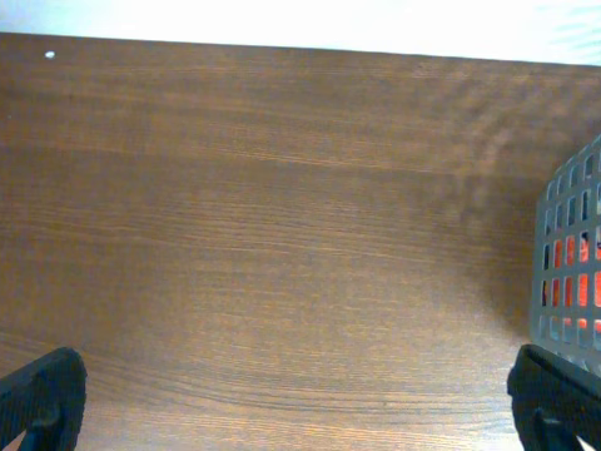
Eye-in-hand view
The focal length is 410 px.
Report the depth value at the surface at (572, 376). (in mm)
76 millimetres
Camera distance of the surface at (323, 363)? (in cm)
43 centimetres
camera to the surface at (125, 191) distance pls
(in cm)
48 centimetres
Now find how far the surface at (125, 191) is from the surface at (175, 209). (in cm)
6 centimetres
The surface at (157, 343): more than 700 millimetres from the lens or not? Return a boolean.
false
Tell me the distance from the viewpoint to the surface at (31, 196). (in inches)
19 inches
